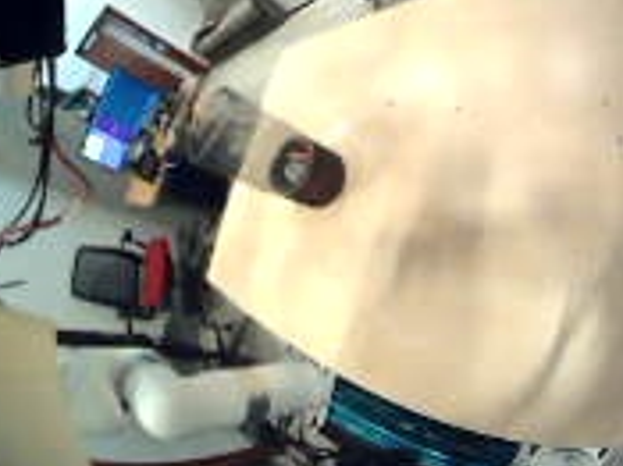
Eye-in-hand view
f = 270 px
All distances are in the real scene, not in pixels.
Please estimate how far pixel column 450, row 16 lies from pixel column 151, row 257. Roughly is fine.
223 centimetres.
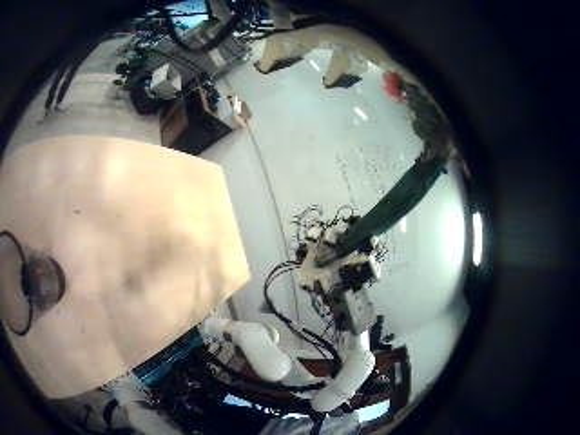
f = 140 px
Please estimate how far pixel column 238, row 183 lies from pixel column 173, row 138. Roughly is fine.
83 centimetres.
